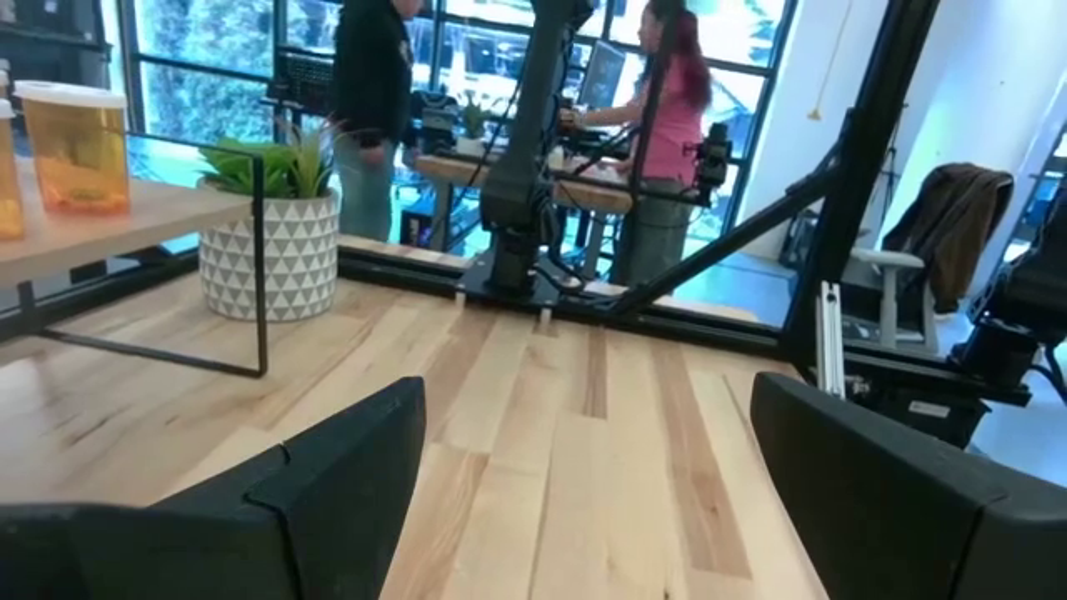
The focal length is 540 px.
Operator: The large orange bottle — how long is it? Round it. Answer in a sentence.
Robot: Along its longest axis, the large orange bottle measures 7 cm.
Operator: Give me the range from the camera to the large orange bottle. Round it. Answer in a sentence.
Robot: Relative to the camera, the large orange bottle sits at a depth of 28 cm.
